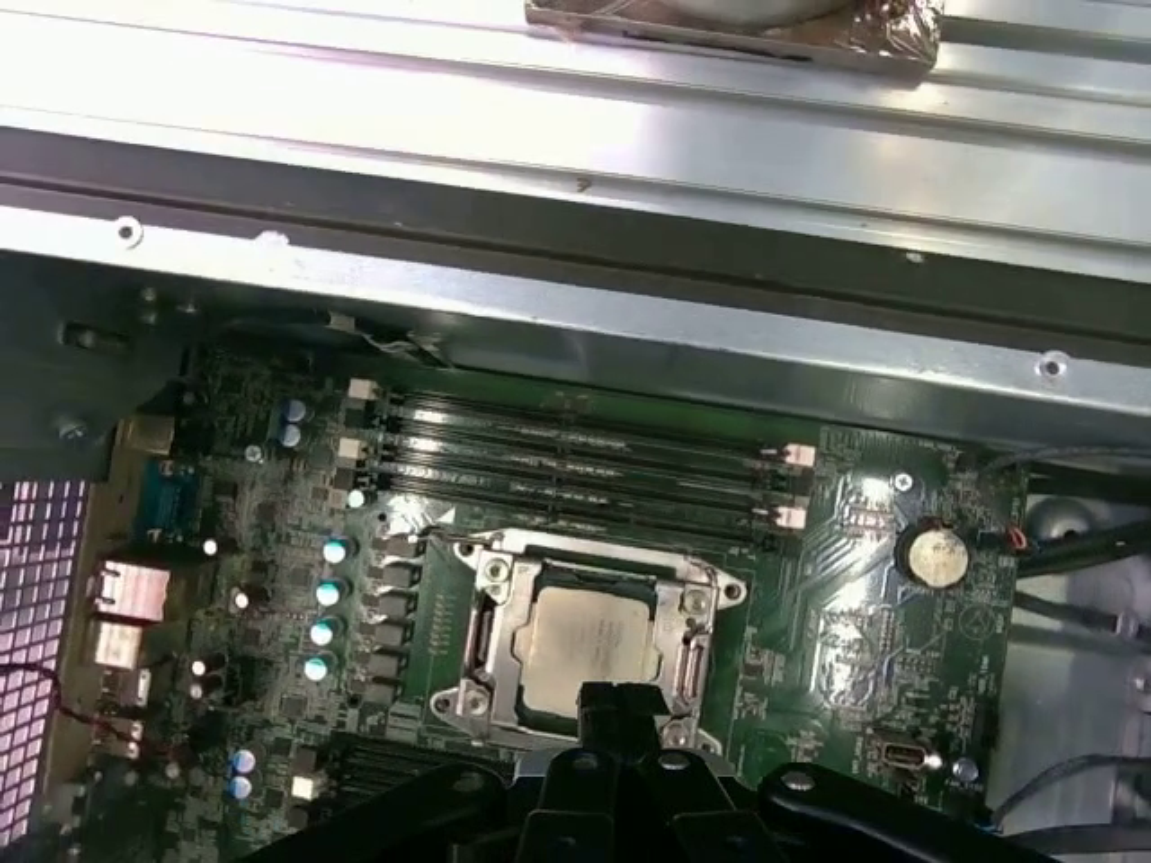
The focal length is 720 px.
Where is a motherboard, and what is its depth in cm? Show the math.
Pixel: (418, 547)
Opposite edges: (156, 608), (1014, 557)
Size in pixels = sqrt((1014 - 156)^2 + (608 - 557)^2) = 860 px
Real size ≈ 29.5 cm
Distance = focal length * real size / size in pixels = 720 * 29.5 / 860 = 24.7 cm
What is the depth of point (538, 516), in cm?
25.7
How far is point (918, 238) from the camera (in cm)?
27.8
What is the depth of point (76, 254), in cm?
11.1
